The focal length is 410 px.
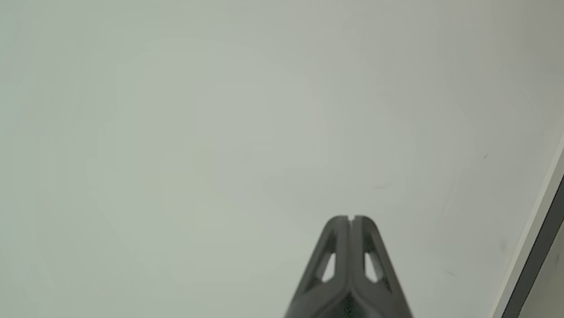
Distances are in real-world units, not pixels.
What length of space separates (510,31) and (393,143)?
0.793 feet

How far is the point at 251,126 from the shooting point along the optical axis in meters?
0.689

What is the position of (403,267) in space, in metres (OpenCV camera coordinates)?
(0.244, 0.220, 0.795)

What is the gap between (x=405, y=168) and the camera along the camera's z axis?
2.274 feet

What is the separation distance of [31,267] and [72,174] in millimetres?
256

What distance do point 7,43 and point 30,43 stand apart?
3.3 centimetres

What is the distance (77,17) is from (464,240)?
2.405 ft

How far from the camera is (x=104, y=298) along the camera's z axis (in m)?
0.902

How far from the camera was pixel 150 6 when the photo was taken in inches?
24.37

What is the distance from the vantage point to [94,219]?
31.67 inches

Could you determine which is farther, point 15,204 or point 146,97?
point 15,204

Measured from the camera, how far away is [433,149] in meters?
0.671

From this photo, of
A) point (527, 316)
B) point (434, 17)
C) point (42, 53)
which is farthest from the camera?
point (527, 316)

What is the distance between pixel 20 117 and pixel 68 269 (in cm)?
32.1

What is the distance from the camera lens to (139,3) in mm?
618

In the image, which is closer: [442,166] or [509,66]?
[509,66]

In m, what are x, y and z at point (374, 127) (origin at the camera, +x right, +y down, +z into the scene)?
(0.149, -0.052, 0.664)

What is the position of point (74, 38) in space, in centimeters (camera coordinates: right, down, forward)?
(-29.0, -16.9, 65.1)

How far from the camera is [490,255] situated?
763 millimetres

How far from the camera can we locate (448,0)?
56.4 cm

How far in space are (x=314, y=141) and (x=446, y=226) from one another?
1.006ft

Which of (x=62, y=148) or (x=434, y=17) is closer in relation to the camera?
(x=434, y=17)

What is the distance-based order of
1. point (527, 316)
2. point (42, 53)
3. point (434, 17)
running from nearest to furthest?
point (434, 17)
point (42, 53)
point (527, 316)
